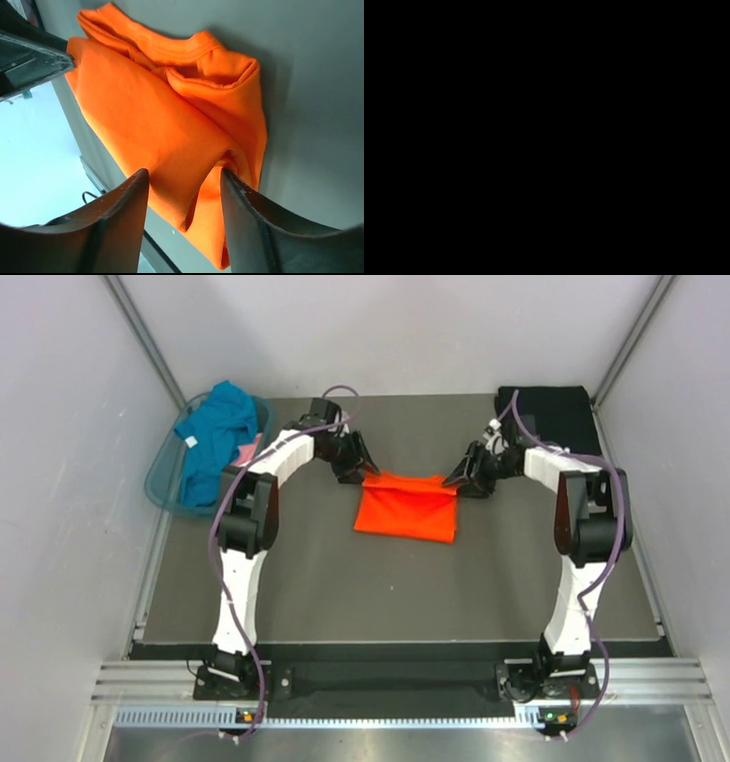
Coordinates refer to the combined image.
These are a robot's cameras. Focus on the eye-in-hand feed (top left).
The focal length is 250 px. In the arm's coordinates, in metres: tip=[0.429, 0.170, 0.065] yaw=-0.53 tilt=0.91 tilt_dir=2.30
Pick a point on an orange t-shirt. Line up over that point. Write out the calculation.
Orange t-shirt: at (153, 124)
Spot straight below the gripper: (184, 171)
Offset right in the picture ≈ -0.035 m
Offset up in the picture ≈ 0.016 m
Picture right, in the arm's axes = (cos(yaw), sin(yaw)) = (cos(-0.53), sin(-0.53)) = (0.863, -0.506)
Picture up, in the arm's axes = (-sin(yaw), cos(yaw)) = (0.506, 0.863)
Move = offset right × picture right + offset up × picture up = -0.035 × (0.863, -0.506) + 0.016 × (0.506, 0.863) = (-0.022, 0.032) m
Target = tip + move = (0.429, 0.170) + (-0.022, 0.032) = (0.407, 0.202) m
Distance to move = √((-0.022)² + 0.032²) = 0.039 m
Already lined up (within 0.02 m)? 0.039 ≥ 0.02, so no
